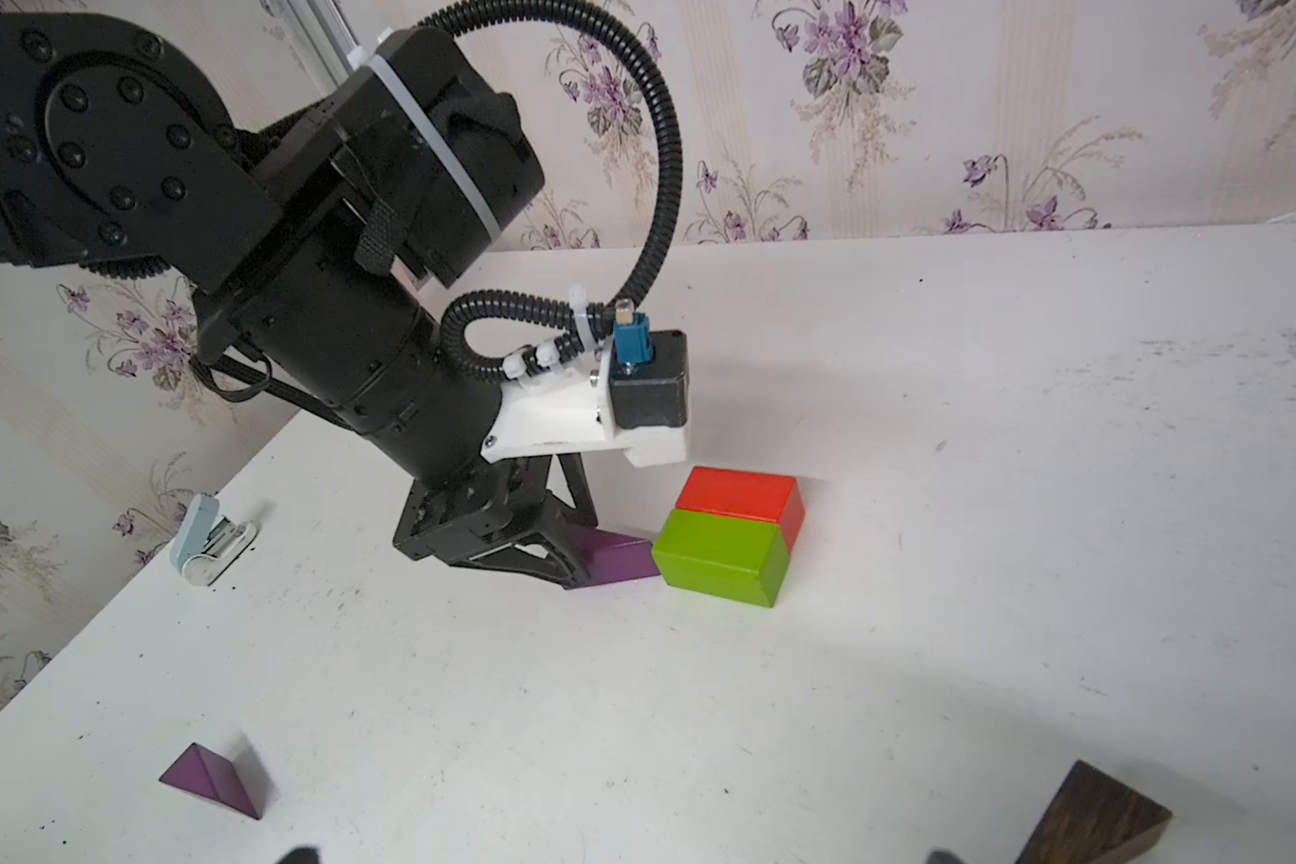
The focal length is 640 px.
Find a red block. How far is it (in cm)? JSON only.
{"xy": [760, 496], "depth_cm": 32.7}
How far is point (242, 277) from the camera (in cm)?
23.1
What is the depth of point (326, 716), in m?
0.39
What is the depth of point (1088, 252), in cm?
38.9
